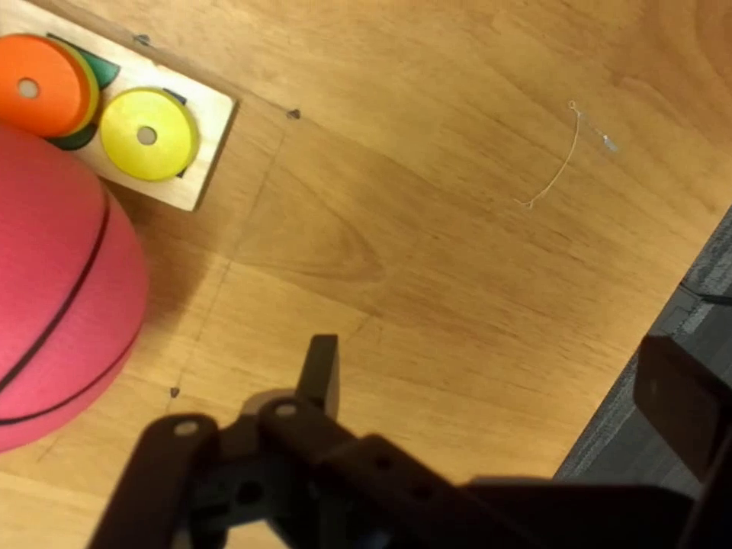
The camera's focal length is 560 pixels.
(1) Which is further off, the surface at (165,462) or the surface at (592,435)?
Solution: The surface at (592,435), it's more distant.
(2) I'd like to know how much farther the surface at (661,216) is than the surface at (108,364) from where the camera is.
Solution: Just about 9.7cm.
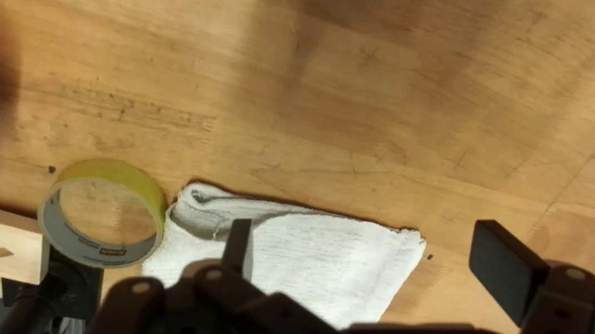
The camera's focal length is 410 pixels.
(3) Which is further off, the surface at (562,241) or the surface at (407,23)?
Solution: The surface at (562,241), it's more distant.
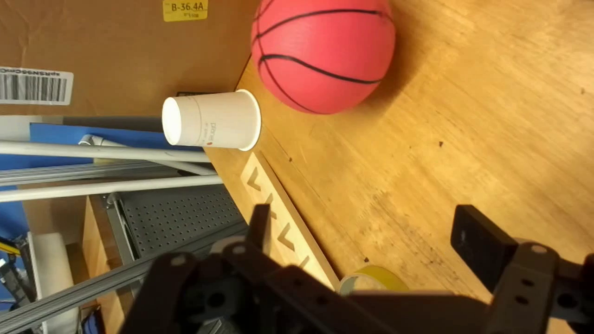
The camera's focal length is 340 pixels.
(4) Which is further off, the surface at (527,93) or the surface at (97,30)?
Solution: The surface at (97,30), it's more distant.
